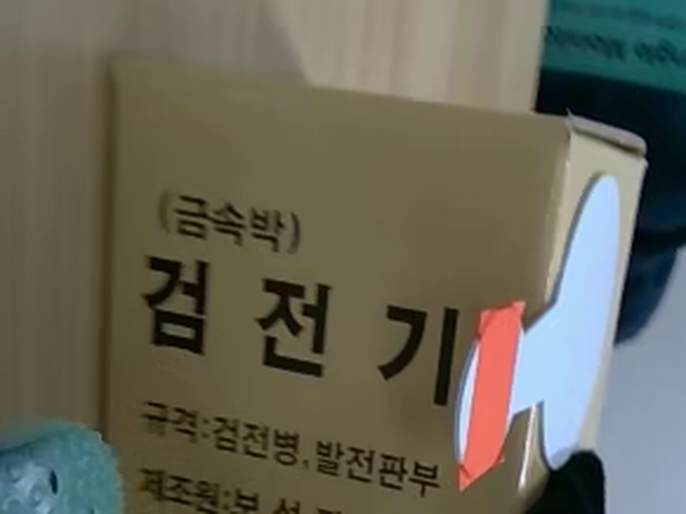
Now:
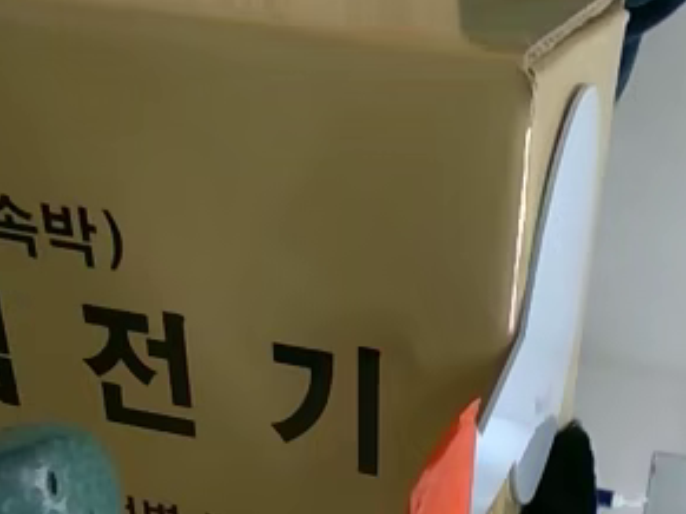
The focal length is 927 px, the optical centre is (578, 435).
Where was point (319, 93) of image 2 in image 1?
[440, 138]
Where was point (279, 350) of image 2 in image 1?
[391, 310]
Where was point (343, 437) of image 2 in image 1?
[425, 377]
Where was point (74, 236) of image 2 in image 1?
[268, 231]
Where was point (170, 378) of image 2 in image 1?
[313, 332]
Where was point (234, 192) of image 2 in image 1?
[378, 201]
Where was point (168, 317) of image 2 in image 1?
[320, 287]
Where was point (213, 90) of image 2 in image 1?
[376, 137]
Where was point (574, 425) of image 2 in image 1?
[590, 453]
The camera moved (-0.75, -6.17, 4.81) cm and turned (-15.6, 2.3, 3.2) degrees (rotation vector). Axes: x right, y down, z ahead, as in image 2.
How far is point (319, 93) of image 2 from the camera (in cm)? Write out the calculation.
Match in image 1: (440, 138)
Lens distortion: small
Without the rotation = (440, 138) rotated by (15.6, -2.3, -3.2) degrees = (353, -168)
Disparity in y = -168 − 93 = -261 px
Pixels from centre = -168 − 435 = -603 px
Depth = (focal length × move down − pixels from centre × move ahead) / disparity = (927 × (-6.17) − (-603) × 4.81) / (-261) = (-5719.59 − (-2900.43)) / (-261) = -2819.16 / (-261) = 10.8 cm
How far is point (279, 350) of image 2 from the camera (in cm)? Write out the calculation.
Match in image 1: (391, 310)
Lens distortion: small
Without the rotation = (391, 310) rotated by (15.6, -2.3, -3.2) degrees = (321, 47)
Disparity in y = 47 − 350 = -303 px
Pixels from centre = 47 − 435 = -388 px
Depth = (focal length × move down − pixels from centre × move ahead) / disparity = (927 × (-6.17) − (-388) × 4.81) / (-303) = (-5719.59 − (-1866.28)) / (-303) = -3853.31 / (-303) = 12.7 cm
